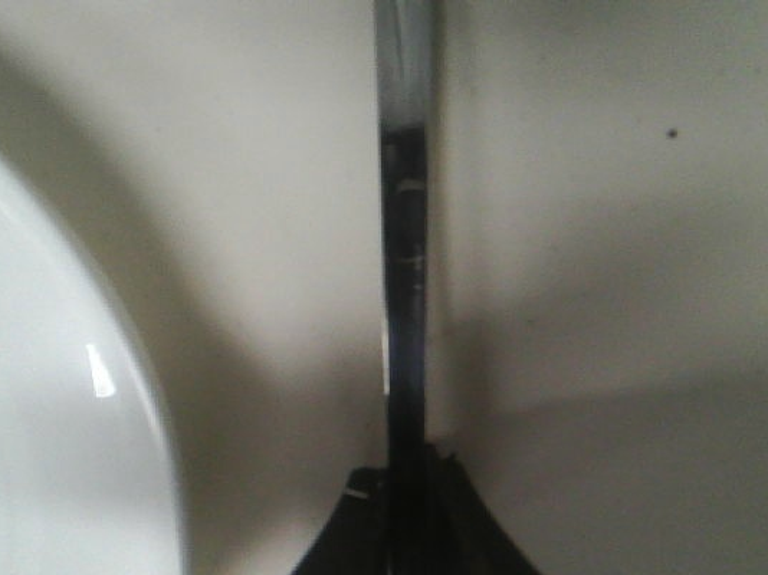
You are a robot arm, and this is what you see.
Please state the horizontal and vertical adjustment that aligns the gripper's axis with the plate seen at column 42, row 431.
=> 0.065m left, 0.010m up
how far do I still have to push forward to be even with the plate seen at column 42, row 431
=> ~0.011m
